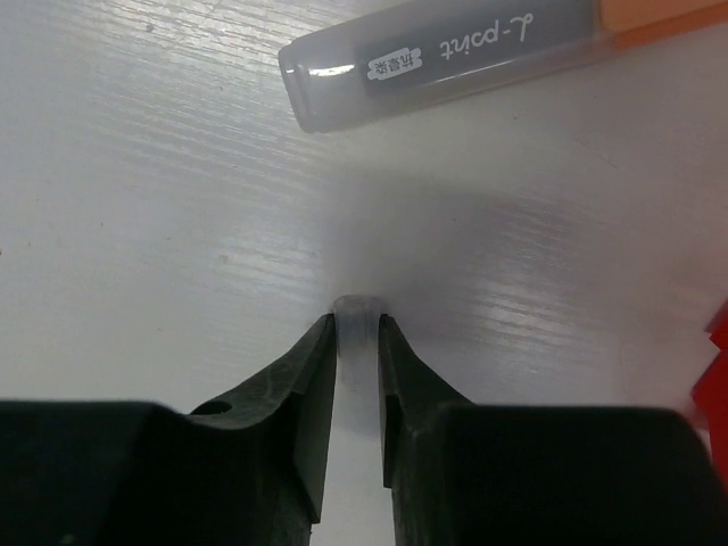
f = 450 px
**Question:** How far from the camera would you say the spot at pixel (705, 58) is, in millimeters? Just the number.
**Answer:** 111

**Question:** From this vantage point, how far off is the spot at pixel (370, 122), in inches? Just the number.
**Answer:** 5

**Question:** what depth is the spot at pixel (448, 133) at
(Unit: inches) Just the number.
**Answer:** 5

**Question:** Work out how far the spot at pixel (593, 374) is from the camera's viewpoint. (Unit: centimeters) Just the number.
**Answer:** 15

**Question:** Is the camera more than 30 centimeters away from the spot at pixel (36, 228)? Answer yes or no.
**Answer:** No

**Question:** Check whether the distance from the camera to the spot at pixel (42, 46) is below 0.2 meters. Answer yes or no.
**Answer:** Yes

